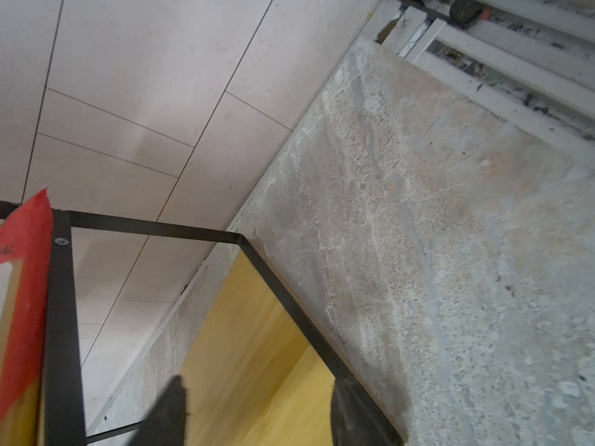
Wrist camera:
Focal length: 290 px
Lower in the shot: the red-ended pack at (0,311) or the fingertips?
The fingertips are lower in the shot.

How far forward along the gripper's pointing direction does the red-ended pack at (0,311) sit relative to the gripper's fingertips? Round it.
The approach depth from the fingertips to the red-ended pack at (0,311) is about 0.04 m.

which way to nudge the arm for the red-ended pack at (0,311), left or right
Compared with the jaws, the red-ended pack at (0,311) is off to the left.

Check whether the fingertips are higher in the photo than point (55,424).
Yes.

